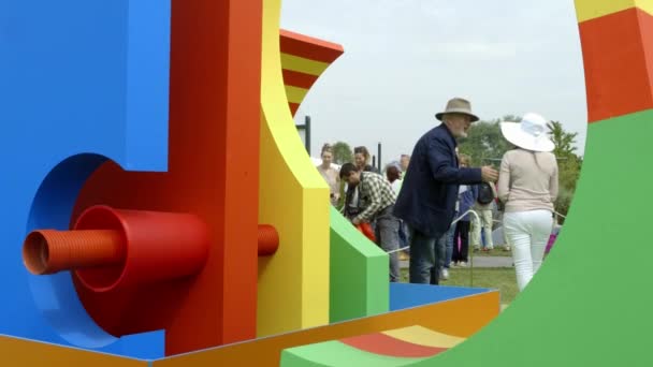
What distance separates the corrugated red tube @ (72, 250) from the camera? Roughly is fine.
187in.
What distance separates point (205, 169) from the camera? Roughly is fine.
200in.
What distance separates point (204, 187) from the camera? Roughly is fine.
200in.
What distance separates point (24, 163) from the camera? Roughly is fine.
213in.
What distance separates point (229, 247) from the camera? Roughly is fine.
198in.
